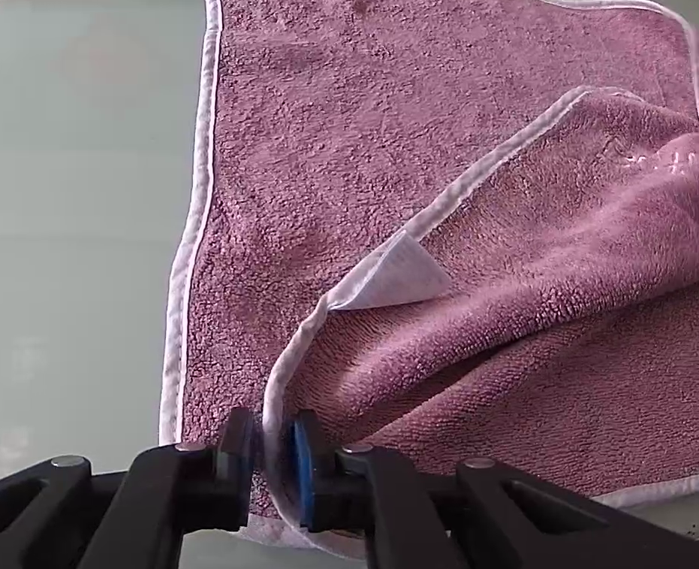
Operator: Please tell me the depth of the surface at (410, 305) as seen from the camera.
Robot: 19.4 centimetres
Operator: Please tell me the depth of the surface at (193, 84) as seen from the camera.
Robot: 23.9 centimetres
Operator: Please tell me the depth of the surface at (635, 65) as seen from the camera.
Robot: 33.1 centimetres
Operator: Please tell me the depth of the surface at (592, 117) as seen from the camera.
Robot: 26.7 centimetres
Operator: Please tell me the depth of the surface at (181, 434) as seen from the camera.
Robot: 15.8 centimetres
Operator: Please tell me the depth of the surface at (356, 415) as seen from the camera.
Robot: 16.8 centimetres
